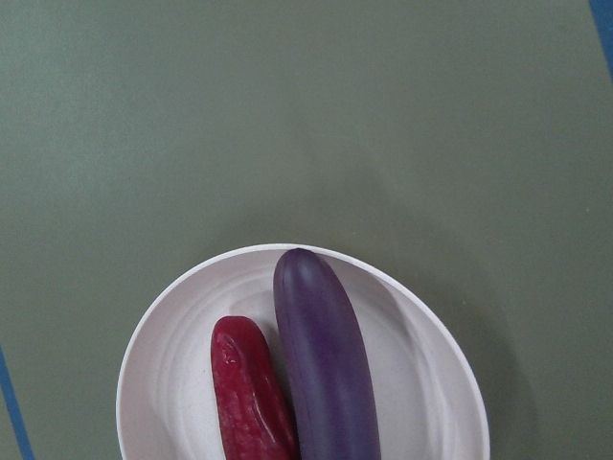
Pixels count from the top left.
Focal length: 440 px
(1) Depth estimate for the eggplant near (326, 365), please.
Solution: approx. 8.0 inches
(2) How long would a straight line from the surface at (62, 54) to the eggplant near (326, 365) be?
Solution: approx. 9.8 inches
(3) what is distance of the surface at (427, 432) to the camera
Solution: approx. 9.3 inches
